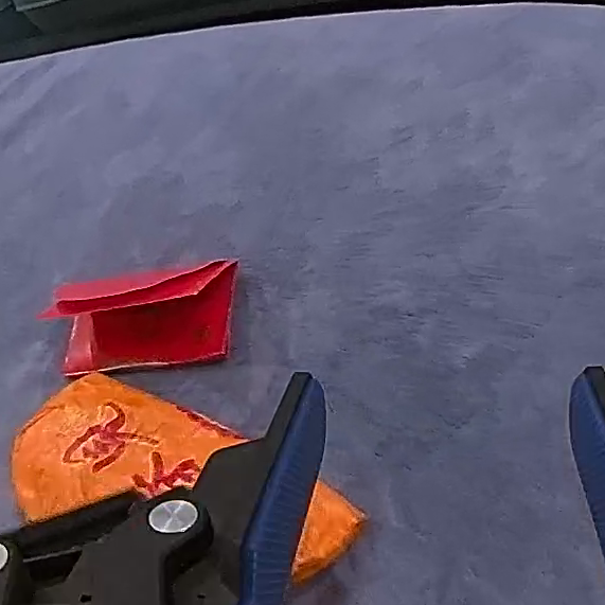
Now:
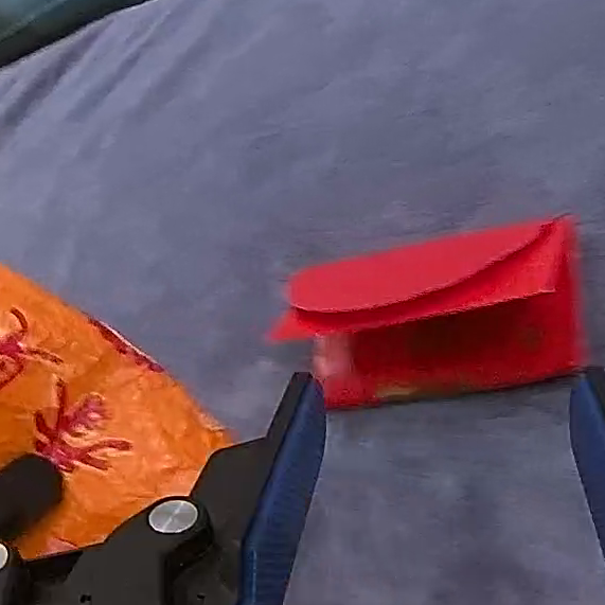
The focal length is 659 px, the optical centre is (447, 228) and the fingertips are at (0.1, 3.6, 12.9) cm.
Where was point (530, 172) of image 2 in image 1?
[223, 231]
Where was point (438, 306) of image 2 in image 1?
[139, 304]
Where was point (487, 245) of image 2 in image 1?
[181, 269]
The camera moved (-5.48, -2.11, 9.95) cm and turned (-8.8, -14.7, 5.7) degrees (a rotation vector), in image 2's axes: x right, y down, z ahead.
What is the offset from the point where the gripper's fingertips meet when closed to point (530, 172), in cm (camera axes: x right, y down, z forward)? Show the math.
Same point in image 1: (223, 231)
Lens distortion: too large to triangulate
Estimated depth: about 21.7 cm
Right of the camera = (x - centre x) * depth / focal length = (530 - 447) * 21.7 / 659 = 2.7 cm
Down from the camera = (y - centre y) * depth / focal length = (172 - 228) * 21.7 / 659 = -1.8 cm
Offset = (right, down, depth) - fingertips = (2.7, -1.8, 21.7) - (0.1, 3.6, 12.9) = (2.6, -5.4, 8.8) cm
Between the fingers? no
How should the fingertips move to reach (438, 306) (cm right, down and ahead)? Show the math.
Same point in image 1: (139, 304)
Lens distortion: too large to triangulate
Estimated depth: about 17.9 cm
Right of the camera = (x - centre x) * depth / focal length = (438 - 447) * 17.9 / 659 = -0.2 cm
Down from the camera = (y - centre y) * depth / focal length = (306 - 228) * 17.9 / 659 = 2.1 cm
Offset = (right, down, depth) - fingertips = (-0.2, 2.1, 17.9) - (0.1, 3.6, 12.9) = (-0.3, -1.5, 5.0) cm
Between the fingers? no
